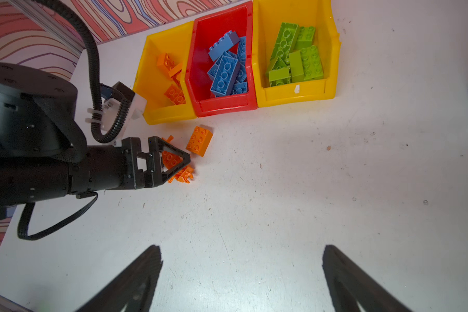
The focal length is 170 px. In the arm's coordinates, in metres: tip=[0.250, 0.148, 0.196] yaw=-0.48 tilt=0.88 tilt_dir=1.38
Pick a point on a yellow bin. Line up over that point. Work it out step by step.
Yellow bin: at (307, 13)
Going straight down, the gripper lands at: (278, 237)
Offset right in the picture ≈ 0.087 m
Offset up in the picture ≈ 0.353 m
Picture right, in the arm's axes = (cos(yaw), sin(yaw)) = (cos(-0.48), sin(-0.48)) = (0.887, -0.462)
Picture up, in the arm's axes = (-sin(yaw), cos(yaw)) = (0.462, 0.887)
Move = offset right × picture right + offset up × picture up = 0.087 × (0.887, -0.462) + 0.353 × (0.462, 0.887) = (0.240, 0.273) m
New position = tip + move = (0.250, 0.148) + (0.240, 0.273) = (0.490, 0.421) m
Distance to move = √(0.240² + 0.273²) = 0.363 m
Already lined up (within 0.02 m)? 0.363 ≥ 0.02, so no
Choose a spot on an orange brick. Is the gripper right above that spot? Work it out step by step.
Orange brick: at (201, 135)
Going straight down, the gripper lands at: (278, 237)
Offset right in the picture ≈ -0.127 m
Offset up in the picture ≈ 0.166 m
Picture right, in the arm's axes = (cos(yaw), sin(yaw)) = (cos(-0.48), sin(-0.48)) = (0.887, -0.462)
Picture up, in the arm's axes = (-sin(yaw), cos(yaw)) = (0.462, 0.887)
Move = offset right × picture right + offset up × picture up = -0.127 × (0.887, -0.462) + 0.166 × (0.462, 0.887) = (-0.036, 0.206) m
New position = tip + move = (0.250, 0.148) + (-0.036, 0.206) = (0.214, 0.354) m
Distance to move = √((-0.036)² + 0.206²) = 0.209 m
Lined up (within 0.02 m)? 0.209 ≥ 0.02, so no
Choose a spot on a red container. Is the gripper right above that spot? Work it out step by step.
Red container: at (234, 20)
Going straight down, the gripper lands at: (278, 237)
Offset right in the picture ≈ -0.045 m
Offset up in the picture ≈ 0.363 m
Picture right, in the arm's axes = (cos(yaw), sin(yaw)) = (cos(-0.48), sin(-0.48)) = (0.887, -0.462)
Picture up, in the arm's axes = (-sin(yaw), cos(yaw)) = (0.462, 0.887)
Move = offset right × picture right + offset up × picture up = -0.045 × (0.887, -0.462) + 0.363 × (0.462, 0.887) = (0.128, 0.343) m
New position = tip + move = (0.250, 0.148) + (0.128, 0.343) = (0.378, 0.491) m
Distance to move = √(0.128² + 0.343²) = 0.366 m
Lined up (within 0.02 m)? 0.366 ≥ 0.02, so no
